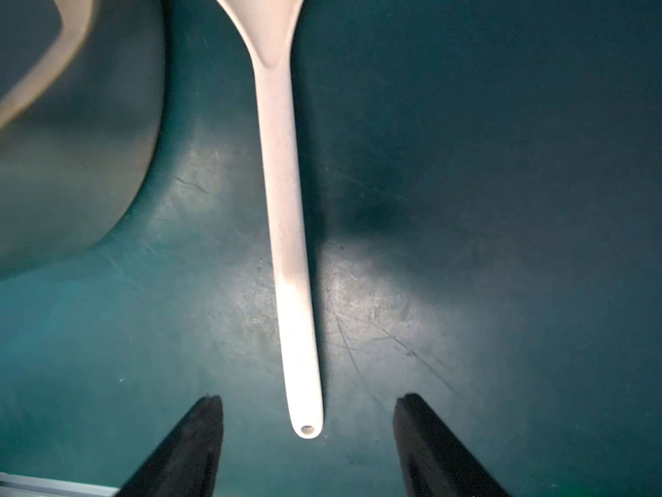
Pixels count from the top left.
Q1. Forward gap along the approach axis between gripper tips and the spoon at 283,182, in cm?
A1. Approximately 8.1 centimetres

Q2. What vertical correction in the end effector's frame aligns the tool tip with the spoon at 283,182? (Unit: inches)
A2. 2.0 inches up

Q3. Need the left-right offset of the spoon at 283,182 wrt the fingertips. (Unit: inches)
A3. 0.4 inches left

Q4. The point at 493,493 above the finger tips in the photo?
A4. No

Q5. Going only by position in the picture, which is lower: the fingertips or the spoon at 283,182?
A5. The fingertips

